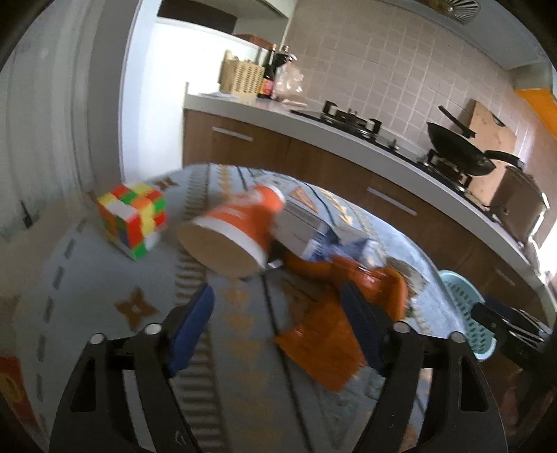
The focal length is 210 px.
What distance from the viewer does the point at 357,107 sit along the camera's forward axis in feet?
2.799

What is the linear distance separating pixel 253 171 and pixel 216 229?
0.262m

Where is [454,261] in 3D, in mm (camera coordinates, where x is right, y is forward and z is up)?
(501, 452, -86)

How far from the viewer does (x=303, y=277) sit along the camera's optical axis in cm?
23.4

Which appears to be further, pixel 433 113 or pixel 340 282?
pixel 433 113

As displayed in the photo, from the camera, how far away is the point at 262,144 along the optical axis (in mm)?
549

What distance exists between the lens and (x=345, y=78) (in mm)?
799

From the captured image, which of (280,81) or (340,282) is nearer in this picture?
(340,282)

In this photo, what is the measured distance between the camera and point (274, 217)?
0.637ft

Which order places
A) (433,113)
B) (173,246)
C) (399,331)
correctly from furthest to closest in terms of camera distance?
(433,113)
(173,246)
(399,331)

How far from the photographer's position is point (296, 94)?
878 mm

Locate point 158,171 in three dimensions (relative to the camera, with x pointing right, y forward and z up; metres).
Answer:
(-0.410, 0.626, 0.200)

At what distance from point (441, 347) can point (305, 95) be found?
1.133 m

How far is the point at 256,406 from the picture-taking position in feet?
0.401

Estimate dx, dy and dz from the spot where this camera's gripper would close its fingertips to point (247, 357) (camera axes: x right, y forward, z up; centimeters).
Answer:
(-2.6, 2.2, -7.0)

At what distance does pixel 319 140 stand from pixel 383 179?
180 mm

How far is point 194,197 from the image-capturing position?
0.281 m

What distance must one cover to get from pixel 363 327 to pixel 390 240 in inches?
12.01

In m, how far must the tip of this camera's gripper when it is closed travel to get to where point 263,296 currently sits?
0.081

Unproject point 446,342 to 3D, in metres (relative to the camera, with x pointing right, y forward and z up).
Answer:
(0.071, 0.060, -0.047)

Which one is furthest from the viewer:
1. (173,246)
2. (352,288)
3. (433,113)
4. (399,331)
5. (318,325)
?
(433,113)

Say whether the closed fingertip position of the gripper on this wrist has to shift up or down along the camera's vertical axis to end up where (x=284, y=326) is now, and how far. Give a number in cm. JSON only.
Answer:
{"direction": "down", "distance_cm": 5.4}

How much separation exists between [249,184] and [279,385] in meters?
0.292

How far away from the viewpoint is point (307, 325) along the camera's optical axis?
0.180 m

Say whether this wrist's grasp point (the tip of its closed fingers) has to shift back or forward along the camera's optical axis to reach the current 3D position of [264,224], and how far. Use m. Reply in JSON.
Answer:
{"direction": "forward", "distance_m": 0.067}

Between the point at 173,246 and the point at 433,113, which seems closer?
the point at 173,246

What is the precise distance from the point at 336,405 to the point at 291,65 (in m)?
1.155
